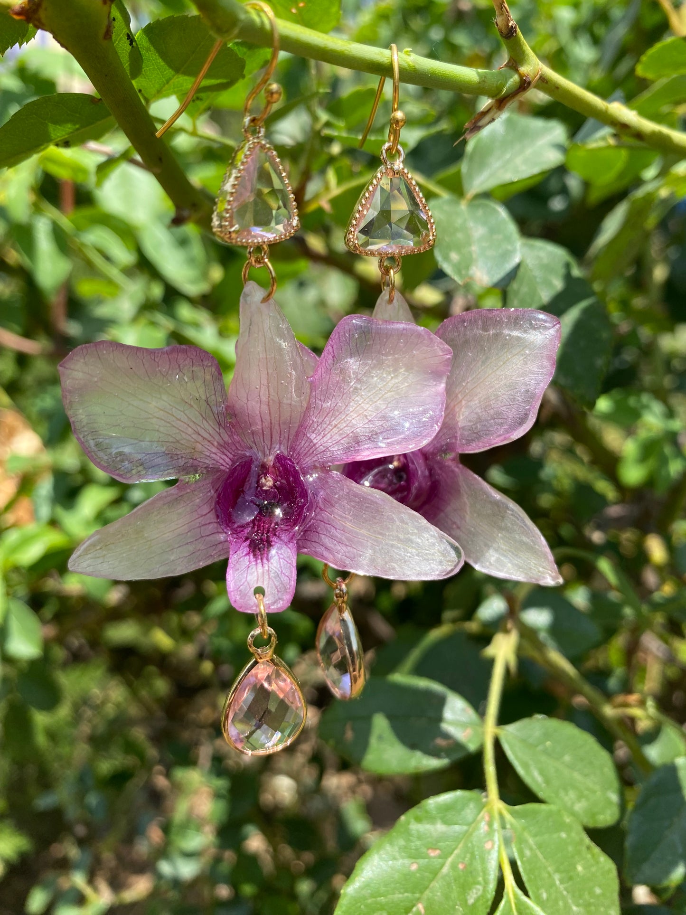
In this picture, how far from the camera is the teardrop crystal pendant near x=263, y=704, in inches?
Somewhere near 6.1in.
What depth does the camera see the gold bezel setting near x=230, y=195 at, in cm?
The camera is 14.5cm from the gold bezel setting near x=230, y=195.
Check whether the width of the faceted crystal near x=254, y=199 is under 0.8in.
yes
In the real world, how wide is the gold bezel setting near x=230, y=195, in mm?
10mm
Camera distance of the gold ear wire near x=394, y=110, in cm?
It's 15.5cm away.
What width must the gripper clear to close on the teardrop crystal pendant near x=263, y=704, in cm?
Best guess: 1.1cm.
